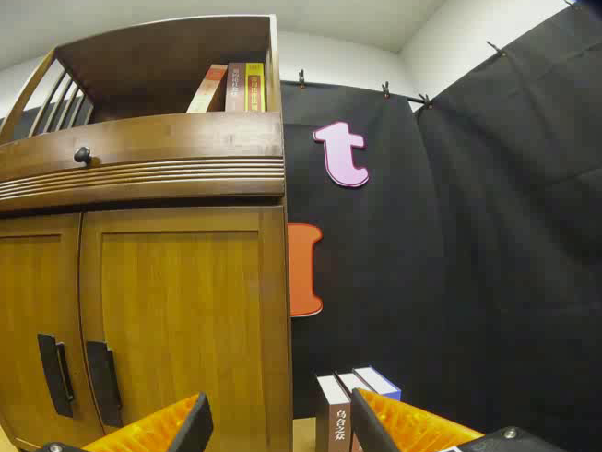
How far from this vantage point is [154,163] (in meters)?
0.357

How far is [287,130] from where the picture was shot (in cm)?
103.2

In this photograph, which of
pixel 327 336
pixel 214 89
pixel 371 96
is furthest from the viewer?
pixel 371 96

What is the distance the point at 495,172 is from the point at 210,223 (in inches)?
36.73

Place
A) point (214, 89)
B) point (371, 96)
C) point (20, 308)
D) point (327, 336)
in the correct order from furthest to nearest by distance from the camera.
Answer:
point (371, 96)
point (327, 336)
point (214, 89)
point (20, 308)

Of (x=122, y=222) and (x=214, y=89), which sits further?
(x=214, y=89)

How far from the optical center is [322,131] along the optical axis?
105.1cm

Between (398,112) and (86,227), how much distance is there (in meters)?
1.250

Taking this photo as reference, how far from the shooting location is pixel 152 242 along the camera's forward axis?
35.0 cm

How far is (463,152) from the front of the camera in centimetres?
98.1

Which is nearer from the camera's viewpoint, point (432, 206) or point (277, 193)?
point (277, 193)

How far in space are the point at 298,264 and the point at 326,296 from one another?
148mm

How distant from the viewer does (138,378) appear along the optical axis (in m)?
0.305

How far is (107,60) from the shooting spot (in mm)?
588

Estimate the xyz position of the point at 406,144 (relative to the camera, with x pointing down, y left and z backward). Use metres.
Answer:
(-0.381, -0.431, -1.114)

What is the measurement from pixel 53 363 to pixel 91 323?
0.305ft

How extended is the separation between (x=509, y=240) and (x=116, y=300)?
1.004 metres

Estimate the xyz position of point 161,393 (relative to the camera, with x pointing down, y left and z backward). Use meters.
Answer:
(0.255, 0.184, -0.306)

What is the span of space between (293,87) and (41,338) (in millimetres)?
1241

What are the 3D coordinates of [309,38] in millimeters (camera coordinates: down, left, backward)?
(-1706, -121, -1918)

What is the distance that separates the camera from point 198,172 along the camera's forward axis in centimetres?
36.4

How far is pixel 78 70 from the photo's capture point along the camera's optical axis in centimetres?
58.1

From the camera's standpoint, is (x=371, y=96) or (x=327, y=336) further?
(x=371, y=96)
